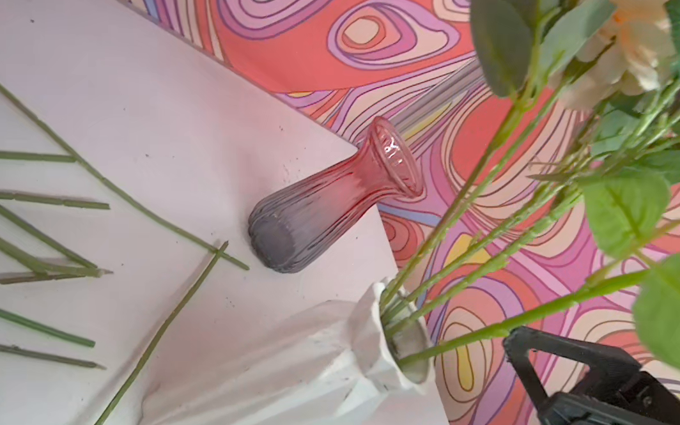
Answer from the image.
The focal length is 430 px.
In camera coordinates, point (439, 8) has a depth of 31.7 in.
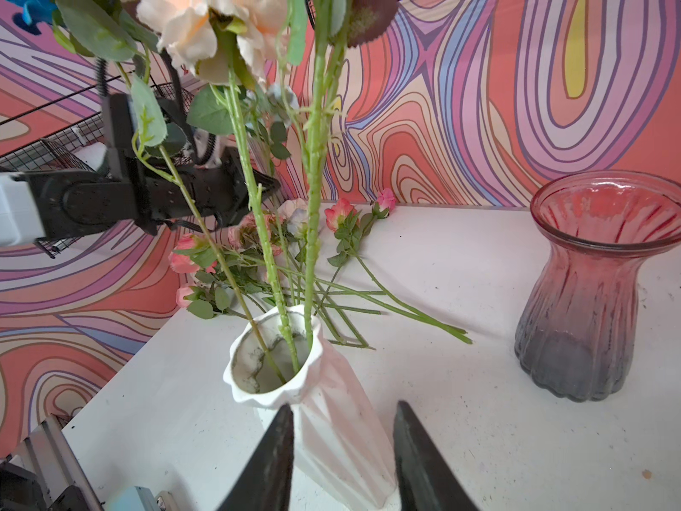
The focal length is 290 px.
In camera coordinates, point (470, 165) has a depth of 23.5 in.
